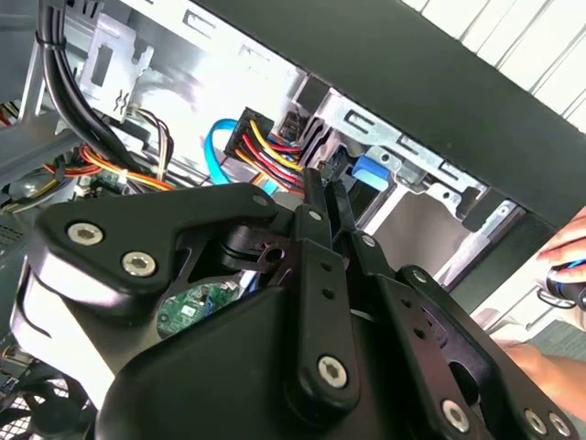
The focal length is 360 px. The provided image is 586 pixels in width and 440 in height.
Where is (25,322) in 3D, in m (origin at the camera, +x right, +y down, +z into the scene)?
(-0.058, 0.023, 0.078)

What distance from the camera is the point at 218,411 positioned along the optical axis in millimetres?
56

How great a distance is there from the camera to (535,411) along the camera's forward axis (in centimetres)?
7.9

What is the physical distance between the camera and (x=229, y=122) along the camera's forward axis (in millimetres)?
195

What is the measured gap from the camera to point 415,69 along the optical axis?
0.129 meters

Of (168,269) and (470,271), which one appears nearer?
(168,269)

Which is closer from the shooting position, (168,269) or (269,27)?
(168,269)

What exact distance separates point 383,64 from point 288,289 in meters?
0.089

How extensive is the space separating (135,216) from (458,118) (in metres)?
0.119

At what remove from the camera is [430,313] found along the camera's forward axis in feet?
0.355

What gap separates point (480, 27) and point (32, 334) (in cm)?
33.3

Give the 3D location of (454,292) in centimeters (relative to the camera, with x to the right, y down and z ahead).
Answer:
(8.0, 3.7, 17.7)

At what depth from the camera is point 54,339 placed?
0.240 feet

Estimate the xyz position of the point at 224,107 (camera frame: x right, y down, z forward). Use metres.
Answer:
(-0.056, -0.092, 0.303)

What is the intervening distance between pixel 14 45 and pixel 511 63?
14.28 inches

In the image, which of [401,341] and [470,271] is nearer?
[401,341]

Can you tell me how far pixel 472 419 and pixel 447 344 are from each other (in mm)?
39

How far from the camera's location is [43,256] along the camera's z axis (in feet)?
0.217

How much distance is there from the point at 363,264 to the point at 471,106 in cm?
7.5

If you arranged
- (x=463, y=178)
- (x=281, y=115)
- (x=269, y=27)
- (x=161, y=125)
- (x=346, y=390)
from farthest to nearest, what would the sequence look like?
(x=281, y=115) > (x=161, y=125) > (x=463, y=178) > (x=269, y=27) > (x=346, y=390)

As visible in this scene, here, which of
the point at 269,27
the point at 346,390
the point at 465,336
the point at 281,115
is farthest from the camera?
the point at 281,115

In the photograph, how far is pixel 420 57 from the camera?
0.127 m

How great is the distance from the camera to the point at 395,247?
272 mm
